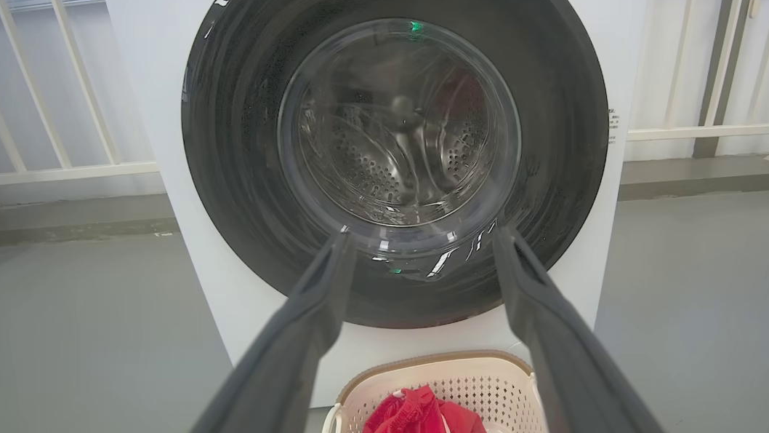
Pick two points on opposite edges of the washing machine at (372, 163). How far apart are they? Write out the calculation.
Physical size ≈ 56.7 cm
Edge pixels: (158, 163), (621, 163)
Apparent size = 621 - 158 = 463 px
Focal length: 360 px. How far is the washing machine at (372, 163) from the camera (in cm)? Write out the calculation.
Distance = focal length · physical size / apparent size = 360 · 56.7 / 463 = 44.1 cm
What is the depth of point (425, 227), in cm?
49.7
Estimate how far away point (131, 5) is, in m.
0.345
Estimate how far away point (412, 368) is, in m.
0.519
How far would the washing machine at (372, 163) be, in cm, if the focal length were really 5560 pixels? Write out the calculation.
Distance = focal length · physical size / apparent size = 5560 · 56.7 / 463 = 680.9 cm
